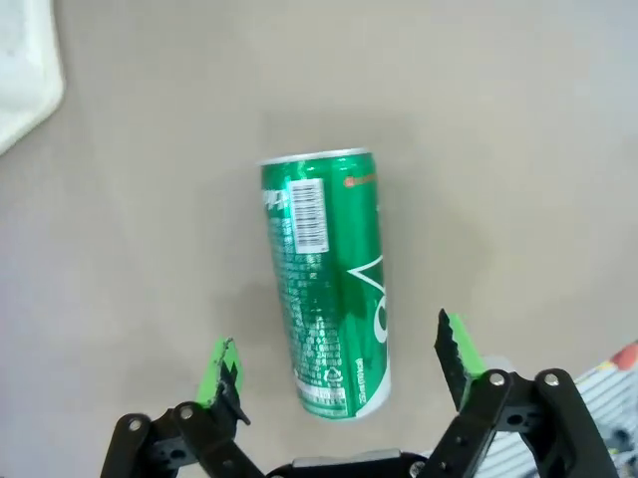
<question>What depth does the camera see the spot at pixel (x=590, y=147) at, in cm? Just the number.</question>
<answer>18.9</answer>
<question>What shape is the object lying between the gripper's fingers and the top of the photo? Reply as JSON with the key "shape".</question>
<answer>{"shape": "cylinder"}</answer>
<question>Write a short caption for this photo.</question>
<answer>Open gripper approaching a green can</answer>
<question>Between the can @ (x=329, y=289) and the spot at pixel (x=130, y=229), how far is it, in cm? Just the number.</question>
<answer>12.5</answer>
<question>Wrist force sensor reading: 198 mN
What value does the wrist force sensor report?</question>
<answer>198 mN</answer>
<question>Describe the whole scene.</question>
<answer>A green drink can with a barcode lies on a plain, pale surface in front of an open black gripper with bright green on its fingertips. Part of a white object shows in the top left corner, and a striped, partly colourful item is cut off at the lower right.</answer>
